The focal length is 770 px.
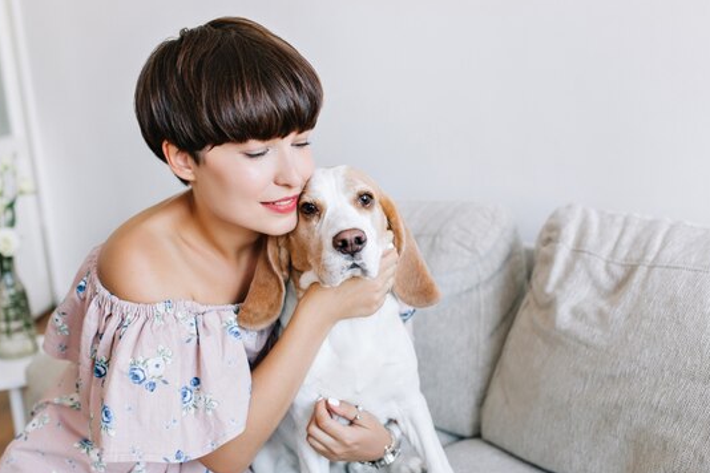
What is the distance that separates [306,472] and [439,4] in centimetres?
121

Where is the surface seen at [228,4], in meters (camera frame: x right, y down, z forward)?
(-0.41, -0.76, 2.50)

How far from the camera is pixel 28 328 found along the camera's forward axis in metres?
2.44

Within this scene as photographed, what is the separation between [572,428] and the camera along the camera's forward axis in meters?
1.44

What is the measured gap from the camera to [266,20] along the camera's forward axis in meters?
2.38

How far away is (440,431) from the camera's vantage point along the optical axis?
178 cm

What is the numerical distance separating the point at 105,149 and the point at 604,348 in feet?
7.92

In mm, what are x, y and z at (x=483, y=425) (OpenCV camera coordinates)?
(279, 412, 1668)

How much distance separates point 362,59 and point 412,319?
832mm

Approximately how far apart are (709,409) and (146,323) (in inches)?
36.8

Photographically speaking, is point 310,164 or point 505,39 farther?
point 505,39

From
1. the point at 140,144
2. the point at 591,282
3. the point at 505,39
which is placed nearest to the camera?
the point at 591,282

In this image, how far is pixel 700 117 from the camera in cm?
164

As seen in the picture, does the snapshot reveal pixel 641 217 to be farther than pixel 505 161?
No

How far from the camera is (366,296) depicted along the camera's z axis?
132cm

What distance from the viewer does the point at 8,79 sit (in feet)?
12.4

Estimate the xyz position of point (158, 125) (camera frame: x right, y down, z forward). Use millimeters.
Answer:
(-319, -180, 1240)

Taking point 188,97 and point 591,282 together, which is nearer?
point 188,97

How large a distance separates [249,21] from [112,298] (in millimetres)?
535

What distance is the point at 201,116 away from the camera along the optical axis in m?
1.19

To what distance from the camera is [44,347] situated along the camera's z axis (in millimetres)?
1543

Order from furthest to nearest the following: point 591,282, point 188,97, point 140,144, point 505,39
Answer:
point 140,144, point 505,39, point 591,282, point 188,97

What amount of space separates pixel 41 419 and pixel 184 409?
0.42m
